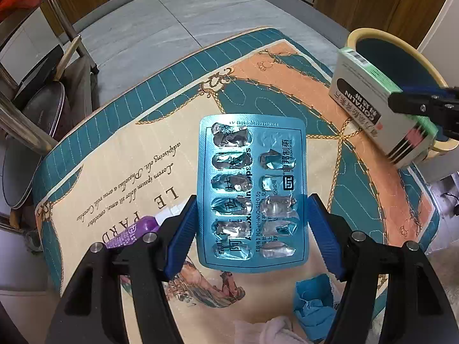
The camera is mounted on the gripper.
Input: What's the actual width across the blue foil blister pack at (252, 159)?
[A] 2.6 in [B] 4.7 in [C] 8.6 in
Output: A
